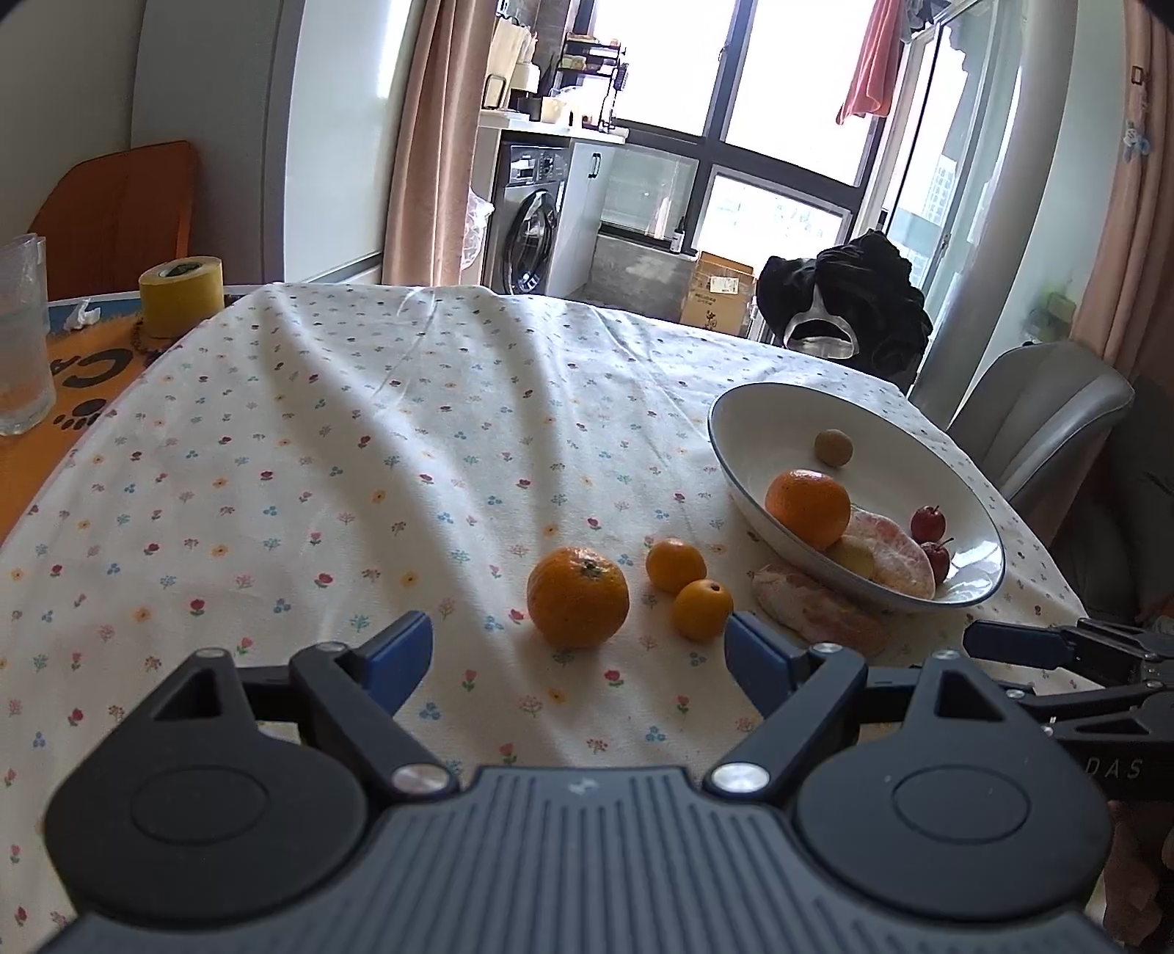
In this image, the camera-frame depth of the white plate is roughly 34.6 cm.
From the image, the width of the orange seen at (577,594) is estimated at 3.8 cm.
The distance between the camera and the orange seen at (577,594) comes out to 19.5 cm.
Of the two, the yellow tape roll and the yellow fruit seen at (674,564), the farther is the yellow tape roll.
